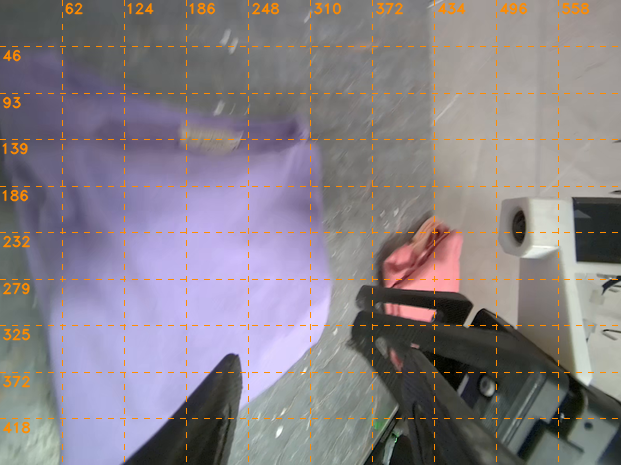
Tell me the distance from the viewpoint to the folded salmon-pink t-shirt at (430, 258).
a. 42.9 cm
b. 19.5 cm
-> a
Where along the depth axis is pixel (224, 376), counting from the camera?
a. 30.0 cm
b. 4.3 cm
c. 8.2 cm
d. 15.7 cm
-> c
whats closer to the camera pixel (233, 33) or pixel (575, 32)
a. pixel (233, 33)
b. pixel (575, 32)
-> a
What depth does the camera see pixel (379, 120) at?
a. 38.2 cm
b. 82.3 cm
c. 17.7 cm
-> a
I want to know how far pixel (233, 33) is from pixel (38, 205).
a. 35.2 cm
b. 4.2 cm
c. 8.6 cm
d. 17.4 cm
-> d
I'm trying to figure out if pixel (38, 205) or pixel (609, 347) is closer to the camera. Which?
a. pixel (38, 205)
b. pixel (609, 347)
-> a
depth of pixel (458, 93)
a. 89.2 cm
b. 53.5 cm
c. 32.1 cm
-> b
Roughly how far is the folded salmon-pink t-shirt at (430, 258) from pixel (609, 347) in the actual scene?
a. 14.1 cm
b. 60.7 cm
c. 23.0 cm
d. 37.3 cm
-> d
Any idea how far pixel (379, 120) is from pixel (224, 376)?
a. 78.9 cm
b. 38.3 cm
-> b
